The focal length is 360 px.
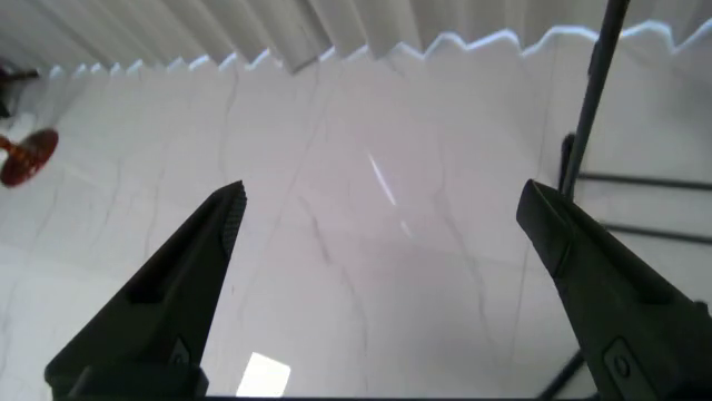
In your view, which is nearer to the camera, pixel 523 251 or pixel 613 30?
pixel 613 30

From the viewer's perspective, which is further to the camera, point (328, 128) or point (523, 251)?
point (328, 128)

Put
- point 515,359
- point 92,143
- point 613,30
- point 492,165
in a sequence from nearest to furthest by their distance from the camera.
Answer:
point 613,30
point 515,359
point 492,165
point 92,143

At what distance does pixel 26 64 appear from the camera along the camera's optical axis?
2.288 metres

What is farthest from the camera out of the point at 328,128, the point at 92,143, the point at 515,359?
the point at 92,143

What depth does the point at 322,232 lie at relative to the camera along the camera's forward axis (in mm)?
1164

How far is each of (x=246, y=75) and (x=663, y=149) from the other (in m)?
1.540

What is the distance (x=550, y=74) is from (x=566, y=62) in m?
0.062

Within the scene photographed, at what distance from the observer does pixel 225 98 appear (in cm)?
161.0

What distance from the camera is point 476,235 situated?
100.0cm

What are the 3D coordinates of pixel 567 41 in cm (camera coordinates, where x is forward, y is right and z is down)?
(115.7, 69.3, -52.3)

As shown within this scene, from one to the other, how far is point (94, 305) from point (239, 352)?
0.682 m

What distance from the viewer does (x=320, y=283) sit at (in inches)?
42.90

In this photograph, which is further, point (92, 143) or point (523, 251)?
point (92, 143)

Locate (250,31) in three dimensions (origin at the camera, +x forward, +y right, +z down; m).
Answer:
(1.540, -0.445, -0.736)

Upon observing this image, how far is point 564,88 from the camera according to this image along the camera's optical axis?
3.595 ft

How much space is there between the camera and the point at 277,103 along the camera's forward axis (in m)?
1.488

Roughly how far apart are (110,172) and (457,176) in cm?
154.5

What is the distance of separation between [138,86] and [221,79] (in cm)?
56.7

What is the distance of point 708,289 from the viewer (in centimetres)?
78.6

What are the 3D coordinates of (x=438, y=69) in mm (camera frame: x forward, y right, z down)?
(1286, 303, -477)

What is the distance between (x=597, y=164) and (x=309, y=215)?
0.857 m

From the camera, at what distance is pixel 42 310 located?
141.4cm
